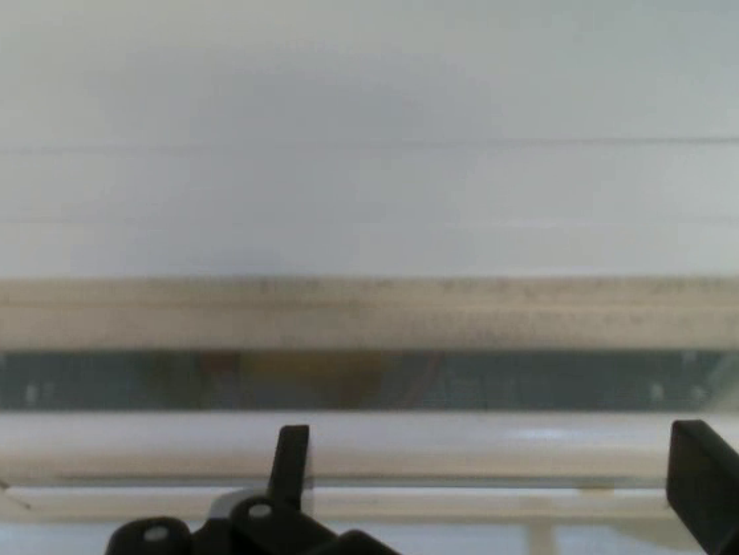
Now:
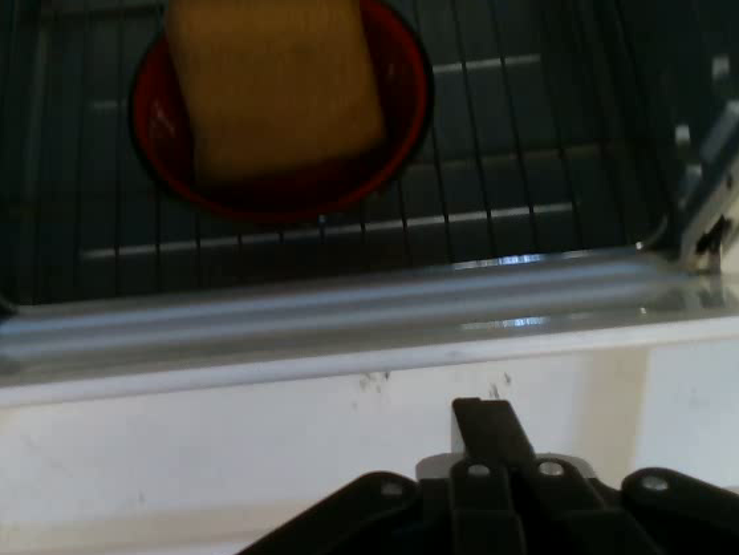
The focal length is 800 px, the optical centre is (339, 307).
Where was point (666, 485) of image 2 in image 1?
on the gripper
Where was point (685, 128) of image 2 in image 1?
[659, 383]
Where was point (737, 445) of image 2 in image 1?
out of view
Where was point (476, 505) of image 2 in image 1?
on the gripper
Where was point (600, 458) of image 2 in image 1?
out of view
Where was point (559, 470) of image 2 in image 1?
on the gripper
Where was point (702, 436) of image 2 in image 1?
out of view
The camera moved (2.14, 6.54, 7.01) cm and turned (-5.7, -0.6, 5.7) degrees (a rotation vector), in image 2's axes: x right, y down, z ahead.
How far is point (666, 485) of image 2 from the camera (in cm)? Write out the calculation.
Match in image 1: it moves with the camera, so can't triangulate
Depth by eye ≈ 13.3 cm
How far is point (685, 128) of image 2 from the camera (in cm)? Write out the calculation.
Match in image 1: (659, 383)
Lens distortion: small
Without the rotation = (659, 383) rotated by (5.7, 0.6, -5.7) degrees = (670, 271)
Disparity in y = 271 − 128 = 143 px
Pixels from centre = 271 − 307 = -36 px
Depth = (focal length × move down − pixels from centre × move ahead) ÷ disparity = (800 × 6.54 − (-36) × 7.01) ÷ 143 = (5232 − (-252.36)) ÷ 143 = 5484.36 ÷ 143 = 38.4 cm
